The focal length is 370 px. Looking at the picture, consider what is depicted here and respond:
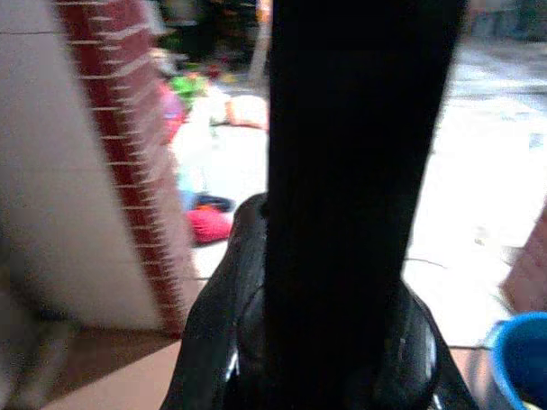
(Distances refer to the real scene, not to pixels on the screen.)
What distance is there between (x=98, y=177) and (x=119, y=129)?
126 mm

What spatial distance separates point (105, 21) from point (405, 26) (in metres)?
0.57

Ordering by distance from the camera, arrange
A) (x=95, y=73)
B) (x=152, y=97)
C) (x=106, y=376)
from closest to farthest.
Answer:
(x=95, y=73), (x=152, y=97), (x=106, y=376)

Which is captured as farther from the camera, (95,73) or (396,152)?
(95,73)

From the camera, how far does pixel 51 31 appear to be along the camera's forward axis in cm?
50.9

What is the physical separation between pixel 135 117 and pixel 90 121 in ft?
0.23

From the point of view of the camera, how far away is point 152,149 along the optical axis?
0.69 meters

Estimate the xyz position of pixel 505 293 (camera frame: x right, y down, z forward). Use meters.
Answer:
(0.630, 0.240, 1.003)

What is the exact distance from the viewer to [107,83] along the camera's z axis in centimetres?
54.7

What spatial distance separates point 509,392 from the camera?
0.57 m

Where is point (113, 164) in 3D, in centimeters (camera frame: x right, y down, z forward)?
(-27.7, -7.1, 64.3)

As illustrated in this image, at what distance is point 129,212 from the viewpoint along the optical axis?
711 mm

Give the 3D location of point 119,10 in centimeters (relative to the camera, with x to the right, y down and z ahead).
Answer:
(-22.8, -28.9, 54.9)

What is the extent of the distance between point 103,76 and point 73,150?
0.16m

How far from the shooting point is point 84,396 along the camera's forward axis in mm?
845

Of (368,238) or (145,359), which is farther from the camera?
(145,359)

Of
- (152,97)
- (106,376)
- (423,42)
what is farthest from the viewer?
(106,376)

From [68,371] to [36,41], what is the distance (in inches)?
29.61

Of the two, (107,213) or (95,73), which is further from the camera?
(107,213)

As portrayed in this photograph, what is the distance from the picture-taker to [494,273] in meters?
1.08

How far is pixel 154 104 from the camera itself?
0.70m

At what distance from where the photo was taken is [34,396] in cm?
82.1

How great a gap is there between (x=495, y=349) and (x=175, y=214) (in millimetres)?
674
